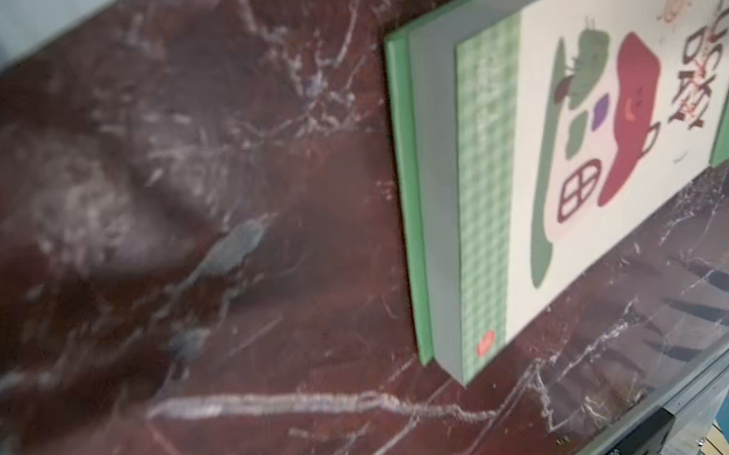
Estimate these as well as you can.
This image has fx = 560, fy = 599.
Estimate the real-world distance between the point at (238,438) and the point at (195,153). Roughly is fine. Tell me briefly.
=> Around 0.07 metres, point to point.
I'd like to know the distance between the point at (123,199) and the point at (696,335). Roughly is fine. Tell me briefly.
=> Around 0.41 metres, point to point.
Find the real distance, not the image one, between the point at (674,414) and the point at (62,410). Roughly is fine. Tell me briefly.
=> 0.42 metres or so.
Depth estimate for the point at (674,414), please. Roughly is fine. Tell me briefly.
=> About 0.41 metres from the camera.
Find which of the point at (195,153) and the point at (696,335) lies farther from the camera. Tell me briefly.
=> the point at (696,335)
